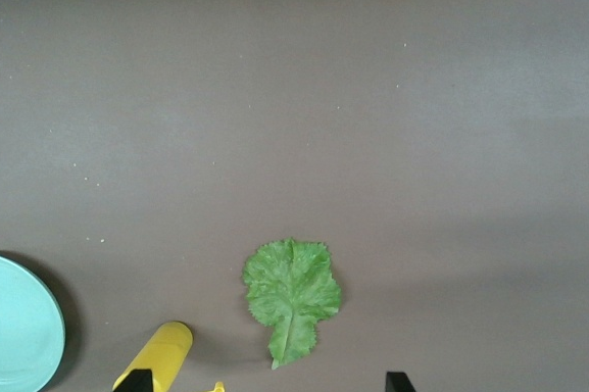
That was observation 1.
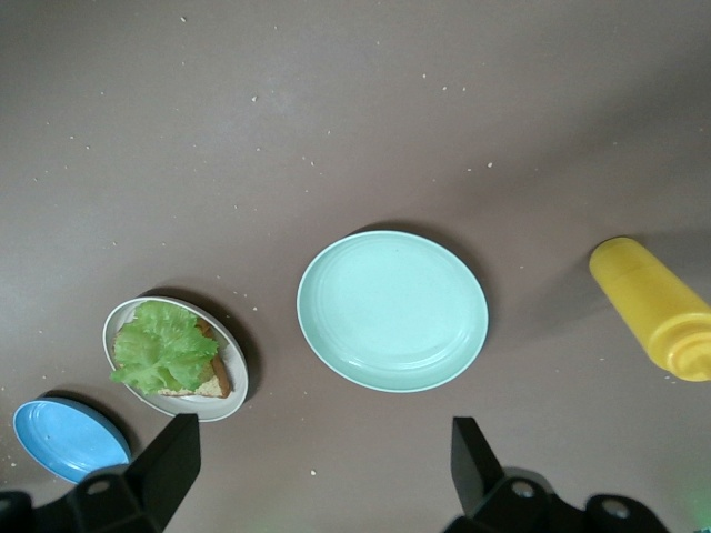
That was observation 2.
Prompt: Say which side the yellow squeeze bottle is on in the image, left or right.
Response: right

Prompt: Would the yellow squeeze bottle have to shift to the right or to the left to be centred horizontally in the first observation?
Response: right

